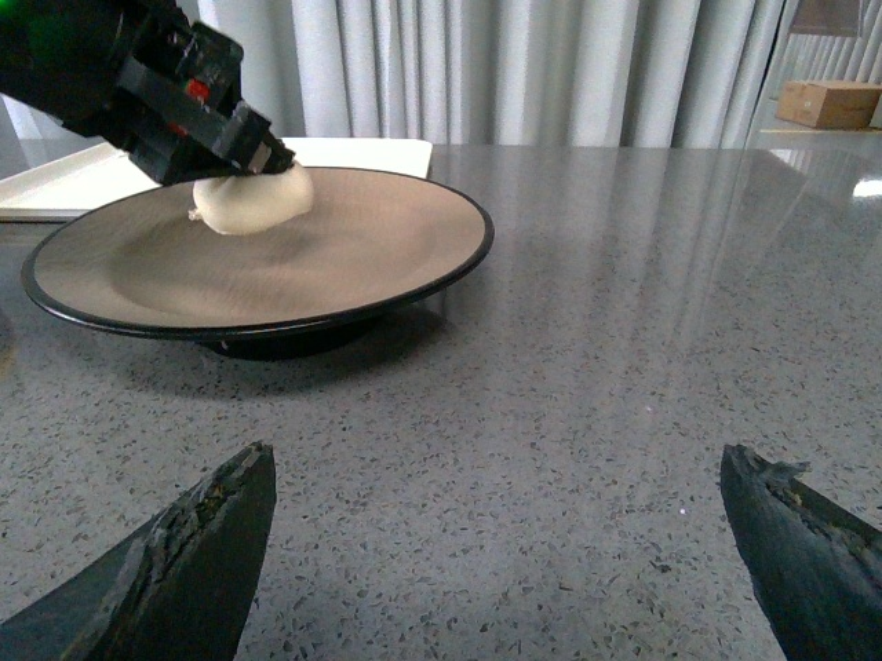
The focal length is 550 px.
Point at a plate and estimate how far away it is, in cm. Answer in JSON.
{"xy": [383, 240], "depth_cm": 32.9}
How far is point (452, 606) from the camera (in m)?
0.153
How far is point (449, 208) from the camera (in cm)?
32.0
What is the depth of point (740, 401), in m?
0.238
